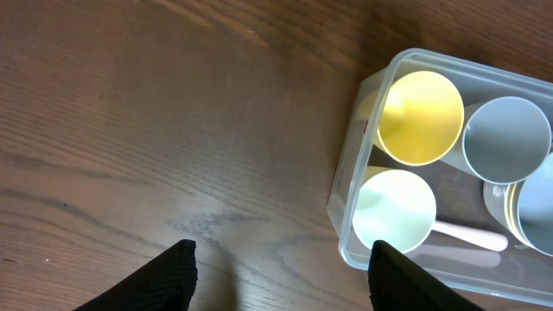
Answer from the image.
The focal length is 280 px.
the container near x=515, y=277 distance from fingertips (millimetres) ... 354
